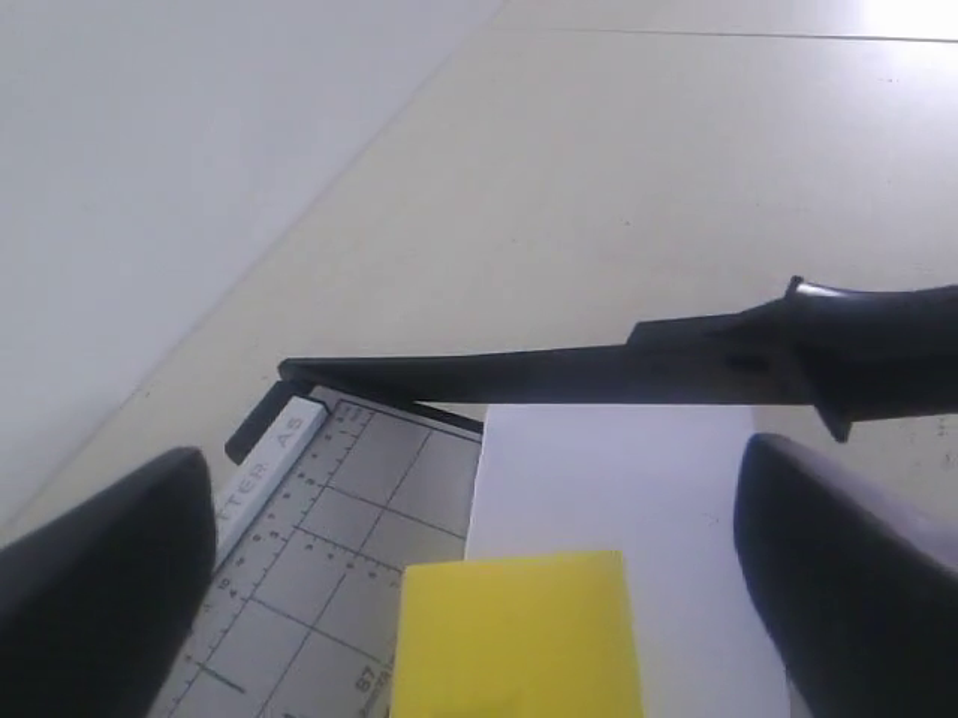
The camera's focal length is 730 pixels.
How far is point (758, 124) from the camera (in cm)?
47.1
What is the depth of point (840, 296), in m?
0.189
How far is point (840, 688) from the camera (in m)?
0.085
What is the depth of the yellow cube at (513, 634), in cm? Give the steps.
True size ~ 6.1 cm
Opposite edges: (398, 634), (633, 634)
Size in pixels = 633 - 398 = 235 px
Depth = focal length * true size / size in pixels = 730 * 6.1 / 235 = 18.9 cm
